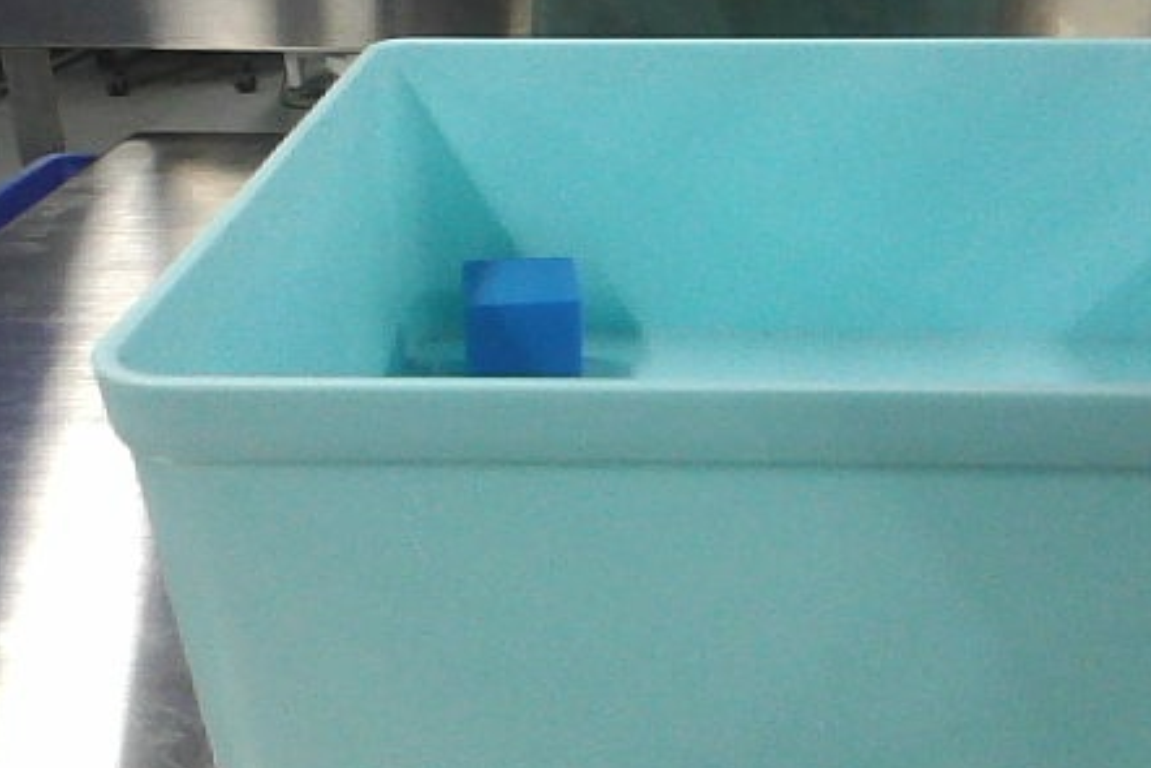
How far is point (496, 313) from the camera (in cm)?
37.6
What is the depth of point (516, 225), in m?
0.428
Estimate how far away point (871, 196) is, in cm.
41.6
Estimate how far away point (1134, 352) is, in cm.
42.4
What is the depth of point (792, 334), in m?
0.433
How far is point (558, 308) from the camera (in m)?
0.379
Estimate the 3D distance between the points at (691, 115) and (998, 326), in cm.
12.6
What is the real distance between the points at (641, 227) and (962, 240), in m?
0.105
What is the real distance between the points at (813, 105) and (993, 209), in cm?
6.8
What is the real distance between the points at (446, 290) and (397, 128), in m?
0.057
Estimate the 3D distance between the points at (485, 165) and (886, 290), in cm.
13.9
